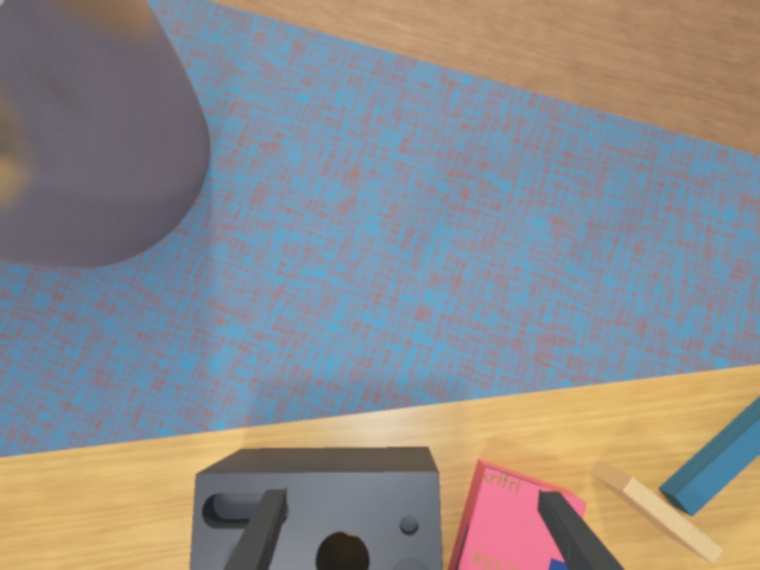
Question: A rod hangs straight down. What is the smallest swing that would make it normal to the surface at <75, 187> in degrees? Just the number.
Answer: 88

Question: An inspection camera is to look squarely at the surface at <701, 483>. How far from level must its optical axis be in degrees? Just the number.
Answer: 89

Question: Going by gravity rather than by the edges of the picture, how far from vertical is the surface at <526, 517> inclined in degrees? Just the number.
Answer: 90

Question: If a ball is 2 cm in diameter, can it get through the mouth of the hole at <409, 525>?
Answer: no

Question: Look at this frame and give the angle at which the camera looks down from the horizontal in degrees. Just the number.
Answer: 79

